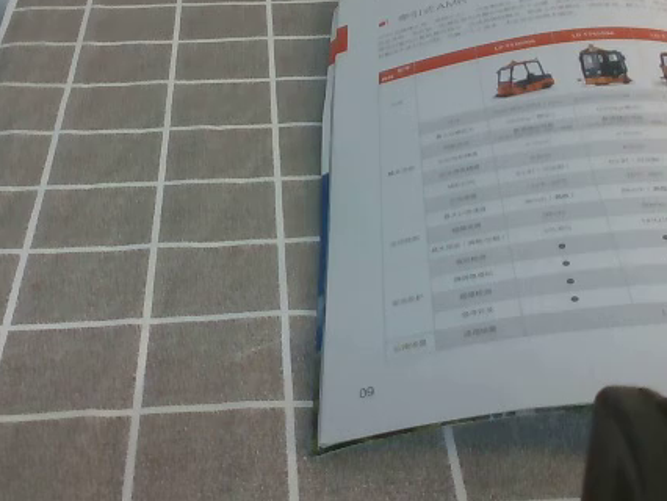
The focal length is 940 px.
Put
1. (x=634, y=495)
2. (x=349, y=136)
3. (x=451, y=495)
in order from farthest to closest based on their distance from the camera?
(x=349, y=136), (x=451, y=495), (x=634, y=495)

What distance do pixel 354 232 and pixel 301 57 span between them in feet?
0.51

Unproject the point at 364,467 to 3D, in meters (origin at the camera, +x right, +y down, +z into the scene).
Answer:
(0.009, 0.067, 0.296)

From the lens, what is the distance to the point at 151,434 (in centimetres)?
30.4

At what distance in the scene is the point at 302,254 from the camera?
1.213 feet

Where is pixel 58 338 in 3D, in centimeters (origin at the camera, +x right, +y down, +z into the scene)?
(-9.8, 3.2, 33.5)

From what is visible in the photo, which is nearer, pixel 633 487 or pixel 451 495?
pixel 633 487

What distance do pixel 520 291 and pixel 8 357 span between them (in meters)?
0.18

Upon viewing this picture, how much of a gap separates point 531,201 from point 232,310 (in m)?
0.12

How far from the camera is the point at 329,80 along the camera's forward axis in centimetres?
45.4

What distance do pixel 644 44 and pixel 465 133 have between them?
92 millimetres

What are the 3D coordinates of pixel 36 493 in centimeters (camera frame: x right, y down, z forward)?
(-9.0, 7.4, 28.7)

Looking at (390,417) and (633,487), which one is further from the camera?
(390,417)

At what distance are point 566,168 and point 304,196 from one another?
0.11 meters

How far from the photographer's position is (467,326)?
1.024 feet

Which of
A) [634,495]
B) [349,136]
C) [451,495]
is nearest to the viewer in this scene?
[634,495]

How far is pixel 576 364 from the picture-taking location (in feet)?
0.96

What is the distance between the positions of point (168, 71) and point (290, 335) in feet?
0.64

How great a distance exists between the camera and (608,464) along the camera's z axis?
0.11 m

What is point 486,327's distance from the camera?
30.9cm

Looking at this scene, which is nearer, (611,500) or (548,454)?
(611,500)

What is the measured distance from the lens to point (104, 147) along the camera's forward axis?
1.388ft

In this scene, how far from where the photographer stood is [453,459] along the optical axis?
29.9cm
